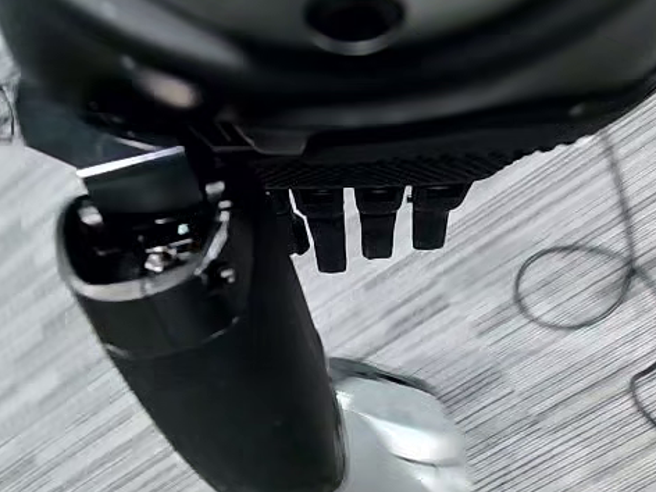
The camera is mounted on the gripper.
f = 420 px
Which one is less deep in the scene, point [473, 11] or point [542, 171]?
point [473, 11]
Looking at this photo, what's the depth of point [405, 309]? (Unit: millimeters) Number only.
655
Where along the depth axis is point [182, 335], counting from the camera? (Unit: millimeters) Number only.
63
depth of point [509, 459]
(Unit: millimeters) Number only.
566
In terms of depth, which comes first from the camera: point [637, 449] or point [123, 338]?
point [123, 338]
